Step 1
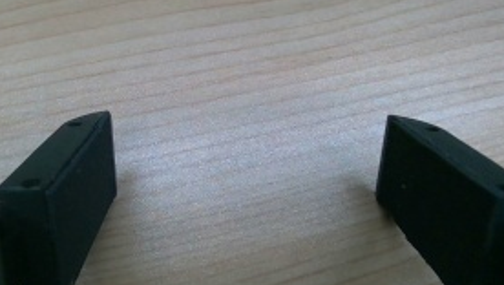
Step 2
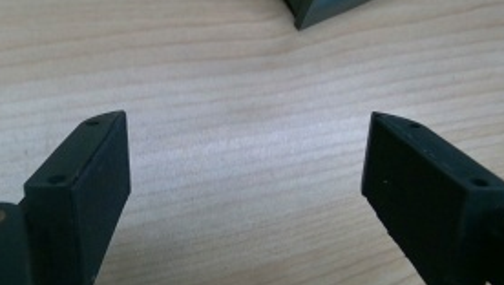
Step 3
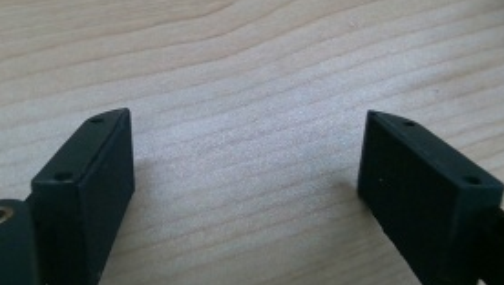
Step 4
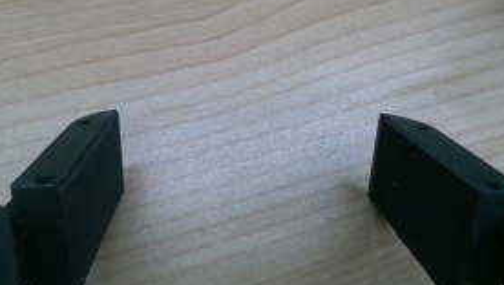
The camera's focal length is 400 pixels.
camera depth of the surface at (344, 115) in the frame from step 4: 12.6 centimeters
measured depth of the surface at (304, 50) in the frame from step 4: 13.5 centimeters
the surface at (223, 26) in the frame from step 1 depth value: 13.4 centimeters
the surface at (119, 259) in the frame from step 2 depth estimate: 12.3 centimeters
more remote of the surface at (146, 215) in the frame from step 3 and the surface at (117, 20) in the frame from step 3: the surface at (117, 20) in the frame from step 3
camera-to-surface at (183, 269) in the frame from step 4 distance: 10.1 centimeters
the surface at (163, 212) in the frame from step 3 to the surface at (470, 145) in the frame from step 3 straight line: 9.4 centimeters
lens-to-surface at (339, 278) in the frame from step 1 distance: 10.4 centimeters
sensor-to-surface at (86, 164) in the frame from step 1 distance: 7.3 centimeters
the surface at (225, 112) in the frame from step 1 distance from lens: 12.1 centimeters
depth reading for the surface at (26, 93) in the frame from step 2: 13.5 centimeters
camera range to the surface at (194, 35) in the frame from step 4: 13.2 centimeters
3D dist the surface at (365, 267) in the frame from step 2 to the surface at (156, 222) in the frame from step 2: 7.4 centimeters
